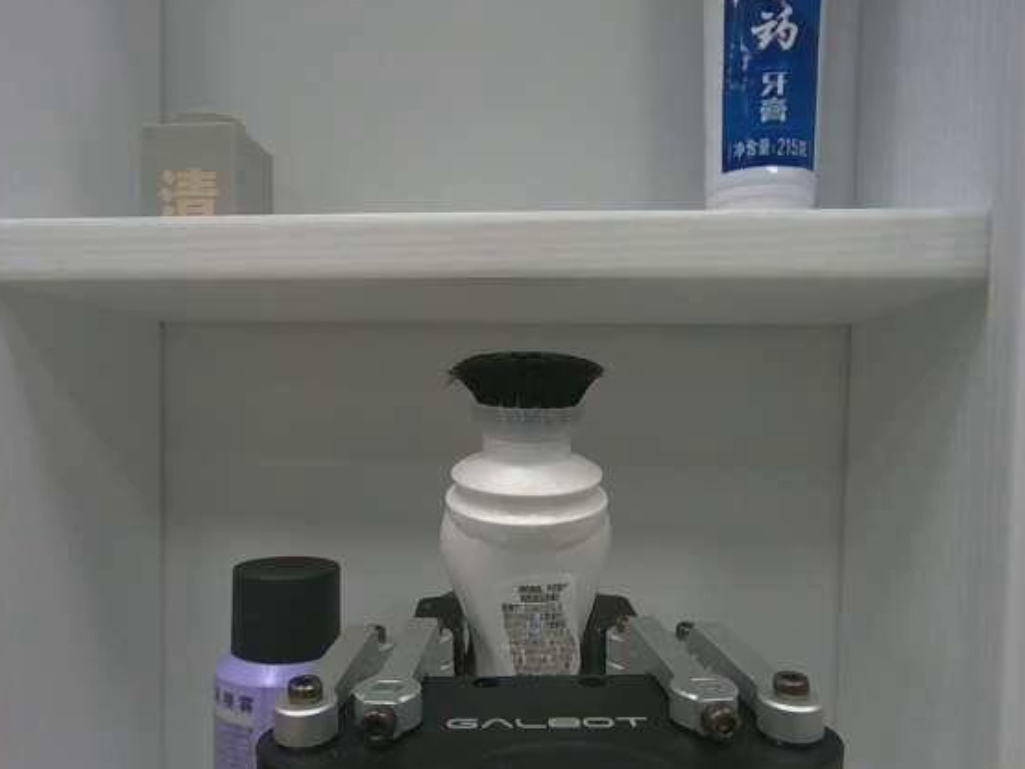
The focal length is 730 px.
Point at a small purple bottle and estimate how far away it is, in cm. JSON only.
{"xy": [283, 594], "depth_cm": 21.5}
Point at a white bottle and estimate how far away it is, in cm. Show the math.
Location: (763, 52)
Edge pixels: (706, 100), (819, 100)
Apparent size = 819 - 706 = 113 px
Real size ≈ 3.2 cm
Distance = focal length × real size / apparent size = 730 × 3.2 / 113 = 20.7 cm
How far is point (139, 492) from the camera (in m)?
0.274
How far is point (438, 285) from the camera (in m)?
0.202
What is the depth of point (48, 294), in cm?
21.9
